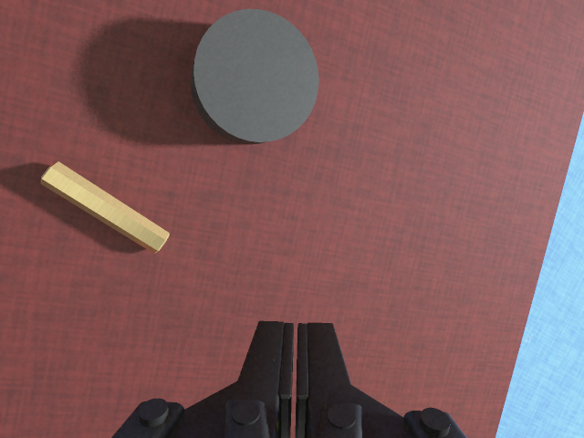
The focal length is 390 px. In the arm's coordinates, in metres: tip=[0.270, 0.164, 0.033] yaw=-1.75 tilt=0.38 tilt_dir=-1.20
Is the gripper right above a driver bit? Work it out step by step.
Driver bit: at (104, 206)
Spot straight below the gripper: (244, 272)
Error right in the picture ≈ -0.049 m
Error up in the picture ≈ 0.028 m
Picture right, in the arm's axes = (cos(yaw), sin(yaw)) = (cos(-1.75), sin(-1.75)) = (-0.178, -0.984)
Picture up, in the arm's axes = (-sin(yaw), cos(yaw)) = (0.984, -0.178)
Move = error right × picture right + error up × picture up = -0.049 × (-0.178, -0.984) + 0.028 × (0.984, -0.178) = (0.036, 0.043) m
Target = tip + move = (0.270, 0.164) + (0.036, 0.043) = (0.306, 0.207) m
Distance to move = √(0.036² + 0.043²) = 0.056 m
Lined up (within 0.02 m)? 0.056 ≥ 0.02, so no
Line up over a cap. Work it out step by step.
Cap: at (254, 77)
Spot straight below the gripper: (244, 272)
Error right in the picture ≈ -0.001 m
Error up in the picture ≈ 0.072 m
Picture right, in the arm's axes = (cos(yaw), sin(yaw)) = (cos(-1.75), sin(-1.75)) = (-0.178, -0.984)
Picture up, in the arm's axes = (-sin(yaw), cos(yaw)) = (0.984, -0.178)
Move = error right × picture right + error up × picture up = -0.001 × (-0.178, -0.984) + 0.072 × (0.984, -0.178) = (0.071, -0.012) m
Target = tip + move = (0.270, 0.164) + (0.071, -0.012) = (0.341, 0.152) m
Distance to move = √(0.071² + (-0.012)²) = 0.072 m
Lined up already (within 0.02 m)? 0.072 ≥ 0.02, so no
